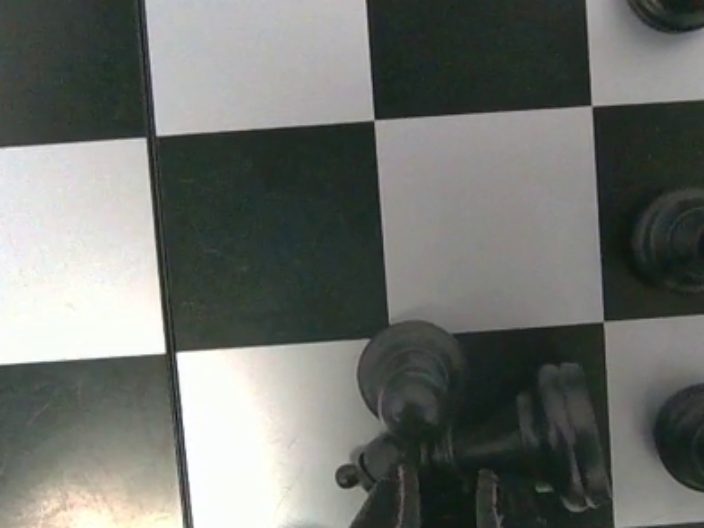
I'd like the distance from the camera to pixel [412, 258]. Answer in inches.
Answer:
4.0in
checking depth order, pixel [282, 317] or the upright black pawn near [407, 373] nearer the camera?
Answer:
the upright black pawn near [407, 373]
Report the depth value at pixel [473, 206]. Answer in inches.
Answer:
4.0in
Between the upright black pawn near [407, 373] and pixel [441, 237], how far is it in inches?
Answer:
1.0in
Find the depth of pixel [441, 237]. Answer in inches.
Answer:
4.0in
